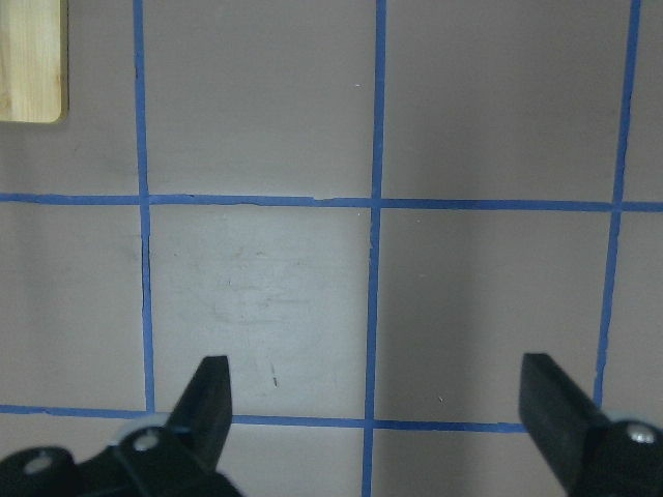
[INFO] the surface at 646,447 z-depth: 0.09 metres
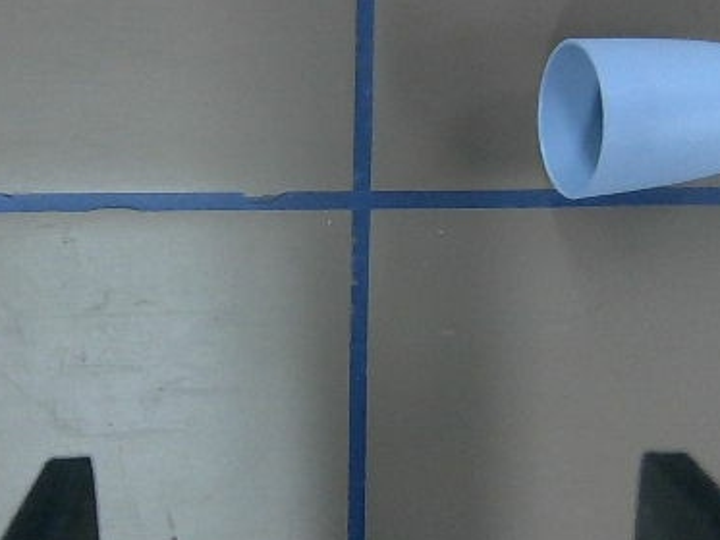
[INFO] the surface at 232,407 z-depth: 0.50 metres
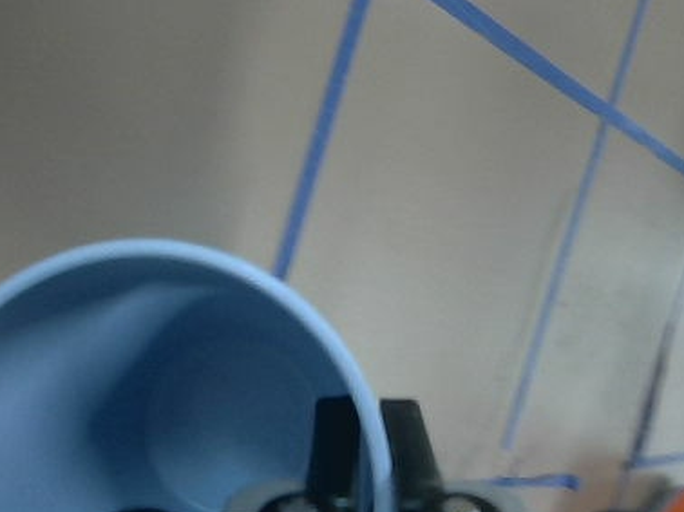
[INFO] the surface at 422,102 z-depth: 0.37 metres
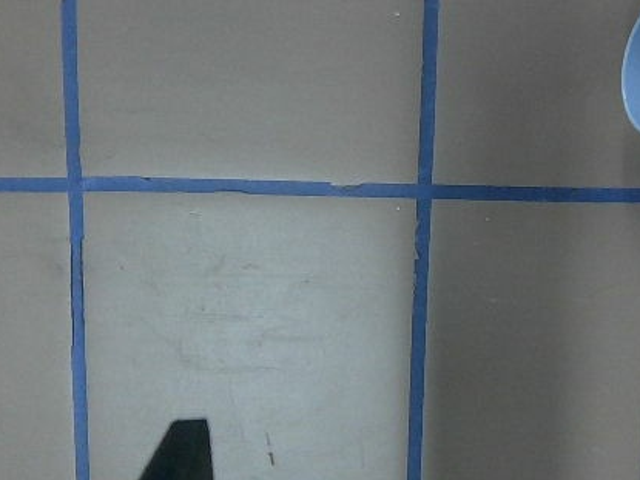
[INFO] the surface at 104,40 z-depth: 0.49 metres
